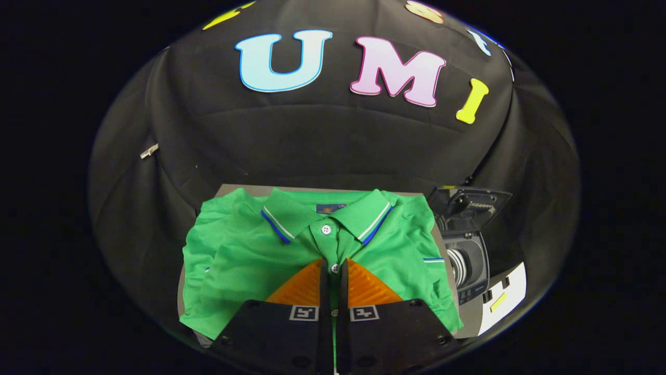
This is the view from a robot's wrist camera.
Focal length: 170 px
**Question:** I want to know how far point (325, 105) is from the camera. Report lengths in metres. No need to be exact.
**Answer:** 0.54

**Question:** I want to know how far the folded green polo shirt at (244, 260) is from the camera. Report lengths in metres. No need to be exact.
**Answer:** 0.15

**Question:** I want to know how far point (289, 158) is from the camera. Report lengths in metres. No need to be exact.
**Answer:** 0.70

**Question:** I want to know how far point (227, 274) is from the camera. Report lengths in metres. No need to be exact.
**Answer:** 0.13

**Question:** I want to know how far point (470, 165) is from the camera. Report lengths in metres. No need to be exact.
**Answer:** 0.79

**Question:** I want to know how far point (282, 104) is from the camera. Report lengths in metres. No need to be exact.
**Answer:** 0.51

